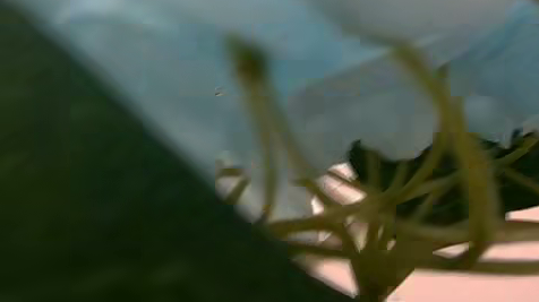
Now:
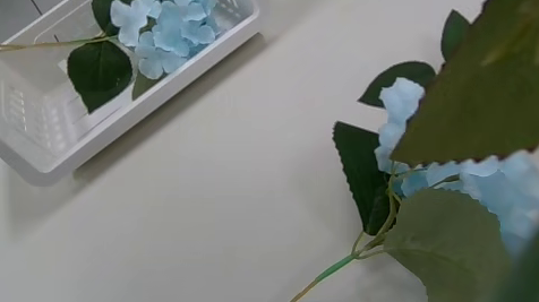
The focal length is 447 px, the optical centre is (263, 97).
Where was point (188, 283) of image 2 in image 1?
out of view
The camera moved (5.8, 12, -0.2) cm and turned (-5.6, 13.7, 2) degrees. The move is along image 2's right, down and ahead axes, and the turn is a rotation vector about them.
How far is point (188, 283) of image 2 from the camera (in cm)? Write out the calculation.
Match in image 1: out of view, so can't triangulate
Depth by eye ≈ 37.9 cm
